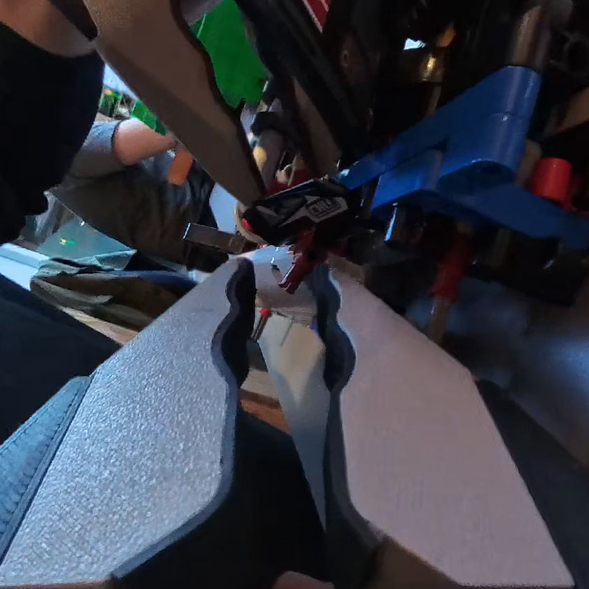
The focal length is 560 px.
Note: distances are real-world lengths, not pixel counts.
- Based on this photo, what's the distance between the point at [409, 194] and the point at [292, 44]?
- Roughly 1.4 in
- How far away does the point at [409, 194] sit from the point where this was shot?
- Roughly 4.2 in
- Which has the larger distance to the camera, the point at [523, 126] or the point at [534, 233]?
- The point at [534, 233]
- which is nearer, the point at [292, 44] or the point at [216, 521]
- The point at [216, 521]
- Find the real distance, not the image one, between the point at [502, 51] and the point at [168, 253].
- Roughly 58.8 in
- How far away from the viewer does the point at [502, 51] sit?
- Roughly 3.7 in
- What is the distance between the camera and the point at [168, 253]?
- Roughly 60.5 in
